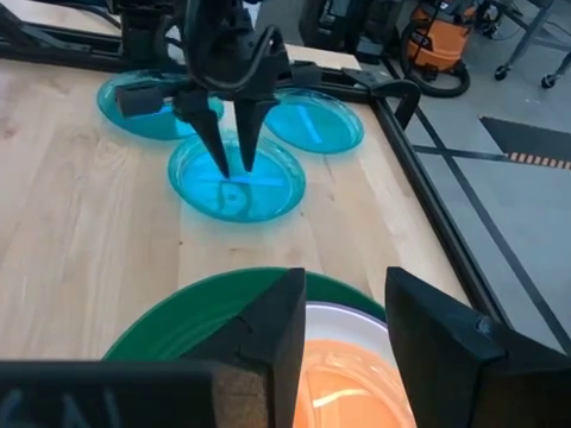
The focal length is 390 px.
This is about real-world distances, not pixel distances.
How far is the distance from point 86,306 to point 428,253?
1.146 ft

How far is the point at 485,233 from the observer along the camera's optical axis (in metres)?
1.82

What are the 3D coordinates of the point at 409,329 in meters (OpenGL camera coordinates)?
(0.028, -0.026, -0.084)

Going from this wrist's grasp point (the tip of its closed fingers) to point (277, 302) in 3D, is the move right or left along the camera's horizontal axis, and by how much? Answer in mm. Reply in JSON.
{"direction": "left", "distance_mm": 18}

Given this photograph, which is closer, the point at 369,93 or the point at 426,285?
the point at 426,285

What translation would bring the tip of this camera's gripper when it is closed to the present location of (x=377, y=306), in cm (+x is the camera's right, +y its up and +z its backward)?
(5.7, -5.4, -19.3)

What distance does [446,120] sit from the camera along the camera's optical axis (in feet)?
8.24

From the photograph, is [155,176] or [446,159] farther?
[446,159]

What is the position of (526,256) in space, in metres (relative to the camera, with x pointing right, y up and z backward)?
(1.149, -0.202, -1.773)

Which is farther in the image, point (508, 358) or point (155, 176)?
point (155, 176)

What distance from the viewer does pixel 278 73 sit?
30.8 centimetres

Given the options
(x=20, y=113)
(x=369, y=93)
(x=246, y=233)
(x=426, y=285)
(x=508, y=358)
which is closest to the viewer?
(x=508, y=358)

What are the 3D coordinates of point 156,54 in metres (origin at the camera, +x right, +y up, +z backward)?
(-0.179, 0.223, -0.547)

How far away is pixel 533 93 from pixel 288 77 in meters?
3.67

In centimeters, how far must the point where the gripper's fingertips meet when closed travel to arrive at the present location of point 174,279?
27.0

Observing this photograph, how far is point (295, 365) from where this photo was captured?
8.3 centimetres

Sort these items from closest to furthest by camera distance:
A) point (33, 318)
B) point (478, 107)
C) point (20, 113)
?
point (33, 318) < point (20, 113) < point (478, 107)

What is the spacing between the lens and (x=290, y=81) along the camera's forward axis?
35.0 centimetres

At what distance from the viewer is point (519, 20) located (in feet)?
10.52

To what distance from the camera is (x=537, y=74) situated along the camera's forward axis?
11.527ft

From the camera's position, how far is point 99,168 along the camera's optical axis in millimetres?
424

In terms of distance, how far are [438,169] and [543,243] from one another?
644mm

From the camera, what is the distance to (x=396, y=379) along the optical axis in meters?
0.27

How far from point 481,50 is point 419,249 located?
13.095 feet

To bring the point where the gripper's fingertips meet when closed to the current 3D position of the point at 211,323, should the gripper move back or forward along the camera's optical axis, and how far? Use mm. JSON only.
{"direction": "forward", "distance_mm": 174}

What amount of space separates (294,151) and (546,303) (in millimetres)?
1616

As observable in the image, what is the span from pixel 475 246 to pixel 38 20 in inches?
69.24
